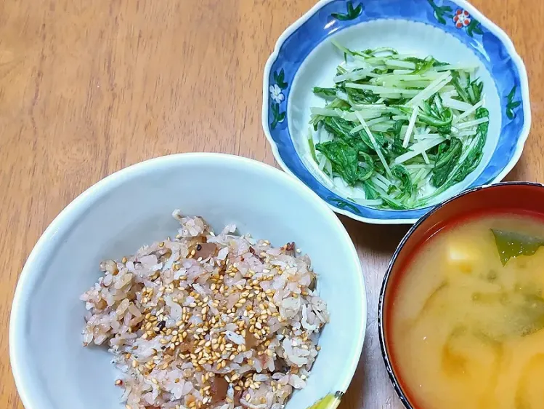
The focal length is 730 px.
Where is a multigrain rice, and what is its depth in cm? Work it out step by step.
Position in the image: (207, 330)
Endpoints: (83, 339), (327, 319)
Apparent size = sqrt((327 - 83)^2 + (339 - 319)^2) = 245 px
Real size: about 9.0 cm
Depth = focal length * real size / apparent size = 730 * 9.0 / 245 = 26.8 cm
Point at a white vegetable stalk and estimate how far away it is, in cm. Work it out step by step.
Position in the image: (374, 144)
Endpoints: (356, 111), (391, 175)
Apparent size = sqrt((391 - 356)^2 + (175 - 111)^2) = 73 px
Real size: about 3.2 cm
Depth = focal length * real size / apparent size = 730 * 3.2 / 73 = 32.0 cm
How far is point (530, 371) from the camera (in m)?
0.260
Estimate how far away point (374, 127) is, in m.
0.323
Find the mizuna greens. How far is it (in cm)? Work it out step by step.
Position in the image: (398, 127)
Endpoints: (308, 140), (488, 114)
Apparent size = sqrt((488 - 308)^2 + (140 - 114)^2) = 182 px
Real size: about 8.0 cm
Depth = focal length * real size / apparent size = 730 * 8.0 / 182 = 32.1 cm
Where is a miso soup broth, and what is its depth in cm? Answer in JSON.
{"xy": [510, 337], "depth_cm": 26.3}
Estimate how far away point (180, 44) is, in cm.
33.6
